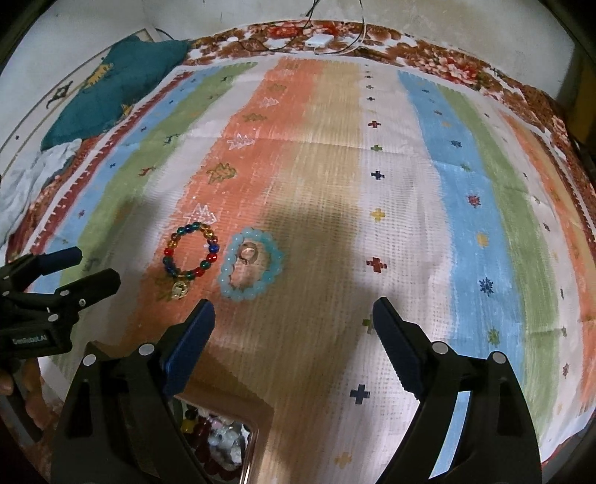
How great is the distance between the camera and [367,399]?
13.9 cm

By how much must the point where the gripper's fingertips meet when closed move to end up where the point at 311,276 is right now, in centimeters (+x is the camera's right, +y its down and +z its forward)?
(1.2, -0.8, 7.2)

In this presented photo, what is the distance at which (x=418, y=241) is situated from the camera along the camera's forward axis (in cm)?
20.9

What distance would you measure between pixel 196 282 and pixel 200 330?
12.1 cm

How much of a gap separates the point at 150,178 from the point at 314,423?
35.9 centimetres

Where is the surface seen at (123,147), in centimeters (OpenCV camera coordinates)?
(-36.2, -20.0, 34.3)

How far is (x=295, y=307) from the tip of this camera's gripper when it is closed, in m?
0.061

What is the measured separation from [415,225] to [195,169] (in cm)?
28.2

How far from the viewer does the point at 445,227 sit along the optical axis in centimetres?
21.4

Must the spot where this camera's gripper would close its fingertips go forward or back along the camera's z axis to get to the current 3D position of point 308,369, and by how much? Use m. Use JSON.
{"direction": "forward", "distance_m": 0.032}

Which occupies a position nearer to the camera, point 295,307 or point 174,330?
point 174,330

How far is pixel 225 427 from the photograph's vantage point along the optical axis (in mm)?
130

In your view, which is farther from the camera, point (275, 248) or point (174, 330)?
point (275, 248)

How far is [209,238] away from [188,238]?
2.5 cm

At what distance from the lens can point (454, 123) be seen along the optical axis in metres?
0.319

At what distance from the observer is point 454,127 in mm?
313

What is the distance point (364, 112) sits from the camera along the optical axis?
1.083 feet

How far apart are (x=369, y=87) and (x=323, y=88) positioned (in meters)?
0.101

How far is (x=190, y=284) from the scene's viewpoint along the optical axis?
20.2cm

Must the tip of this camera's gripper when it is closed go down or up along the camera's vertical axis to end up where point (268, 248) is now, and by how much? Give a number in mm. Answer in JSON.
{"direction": "up", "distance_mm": 32}

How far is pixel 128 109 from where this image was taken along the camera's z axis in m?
0.425

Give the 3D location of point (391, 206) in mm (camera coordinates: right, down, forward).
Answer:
(102, -40, 232)

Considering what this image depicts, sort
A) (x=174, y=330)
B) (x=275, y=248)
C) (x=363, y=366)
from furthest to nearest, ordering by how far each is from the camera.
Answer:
(x=275, y=248) > (x=363, y=366) > (x=174, y=330)

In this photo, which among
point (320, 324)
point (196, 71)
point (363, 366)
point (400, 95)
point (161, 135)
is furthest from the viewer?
point (196, 71)

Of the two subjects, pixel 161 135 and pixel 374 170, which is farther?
pixel 161 135

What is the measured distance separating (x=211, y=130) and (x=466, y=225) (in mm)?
393

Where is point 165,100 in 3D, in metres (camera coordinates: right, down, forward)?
(-0.338, -0.369, 0.432)
